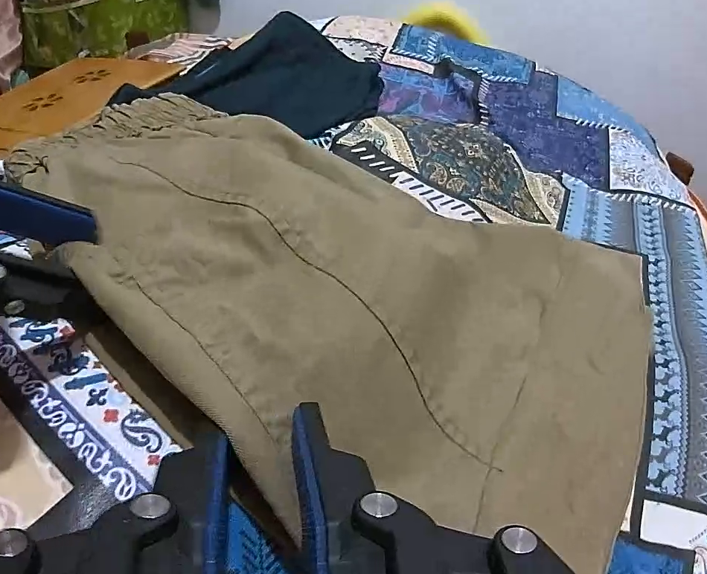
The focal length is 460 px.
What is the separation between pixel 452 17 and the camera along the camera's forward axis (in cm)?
132.7

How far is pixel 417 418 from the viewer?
17.1 cm

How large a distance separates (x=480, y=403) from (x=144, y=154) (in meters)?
0.200

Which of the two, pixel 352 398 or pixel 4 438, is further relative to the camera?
pixel 352 398

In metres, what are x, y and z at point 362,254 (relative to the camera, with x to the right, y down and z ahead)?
(0.004, -0.013, 0.190)

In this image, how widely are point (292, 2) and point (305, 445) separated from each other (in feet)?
5.707

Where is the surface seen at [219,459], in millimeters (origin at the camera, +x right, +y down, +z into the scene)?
(-28, 37, 92)

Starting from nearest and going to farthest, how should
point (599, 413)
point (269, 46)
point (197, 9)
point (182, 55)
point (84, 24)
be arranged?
point (599, 413), point (269, 46), point (182, 55), point (84, 24), point (197, 9)

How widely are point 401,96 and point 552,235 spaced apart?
41.5 cm

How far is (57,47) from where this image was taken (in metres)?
1.310

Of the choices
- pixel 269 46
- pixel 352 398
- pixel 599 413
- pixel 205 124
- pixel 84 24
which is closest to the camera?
pixel 352 398

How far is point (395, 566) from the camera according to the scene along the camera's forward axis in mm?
65

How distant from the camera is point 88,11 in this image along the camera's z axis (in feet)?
3.897

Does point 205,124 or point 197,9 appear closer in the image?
point 205,124

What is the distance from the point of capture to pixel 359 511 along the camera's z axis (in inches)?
3.02

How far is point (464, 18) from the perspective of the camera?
1.313m

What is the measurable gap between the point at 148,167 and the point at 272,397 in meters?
0.134

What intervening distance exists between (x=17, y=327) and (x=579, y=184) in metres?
0.567

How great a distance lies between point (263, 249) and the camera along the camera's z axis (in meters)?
0.172

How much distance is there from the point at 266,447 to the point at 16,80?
1.927 meters

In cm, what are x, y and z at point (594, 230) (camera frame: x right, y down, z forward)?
(26.1, -6.1, 44.3)

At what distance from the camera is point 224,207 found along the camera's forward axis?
0.181 m

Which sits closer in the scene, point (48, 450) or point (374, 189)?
point (48, 450)
